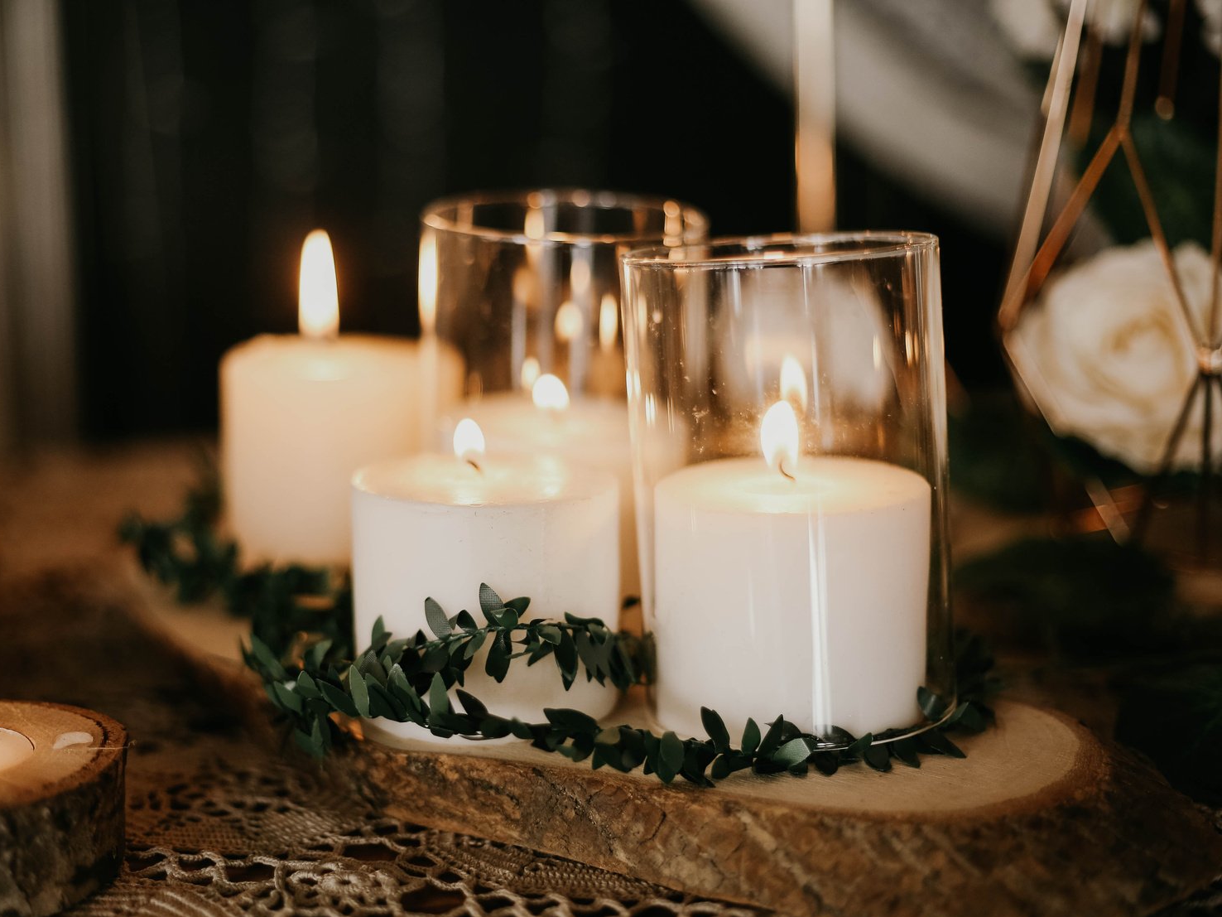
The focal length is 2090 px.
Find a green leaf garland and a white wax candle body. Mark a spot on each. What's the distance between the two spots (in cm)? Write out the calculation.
Green leaf garland: at (506, 639), depth ≈ 52.7 cm
White wax candle body: at (493, 550), depth ≈ 53.4 cm
Difference in the image plane ≈ 2.2 cm
Depth difference = 53.4 - 52.7 = 0.7 cm
Distance = √(difference in the image plane² + depth difference²) = √(2.2² + 0.7²) = 2.3 cm
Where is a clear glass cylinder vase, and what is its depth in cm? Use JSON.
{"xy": [793, 478], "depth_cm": 52.4}
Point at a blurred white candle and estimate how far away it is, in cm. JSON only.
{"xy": [311, 422], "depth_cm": 67.5}
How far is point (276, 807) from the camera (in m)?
0.555
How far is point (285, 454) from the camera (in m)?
0.677
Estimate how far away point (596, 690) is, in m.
0.548
